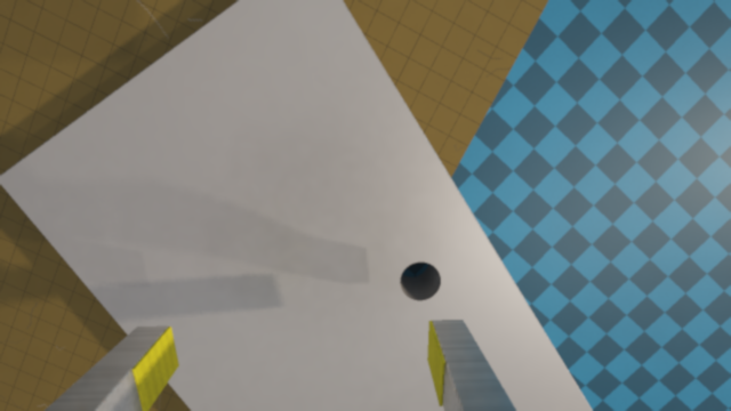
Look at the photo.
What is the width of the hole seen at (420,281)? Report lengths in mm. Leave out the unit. 15
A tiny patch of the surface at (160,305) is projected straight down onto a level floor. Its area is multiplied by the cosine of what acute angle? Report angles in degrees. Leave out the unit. 0
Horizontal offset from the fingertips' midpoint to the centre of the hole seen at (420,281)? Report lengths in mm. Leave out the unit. 36
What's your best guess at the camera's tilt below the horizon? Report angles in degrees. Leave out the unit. 80
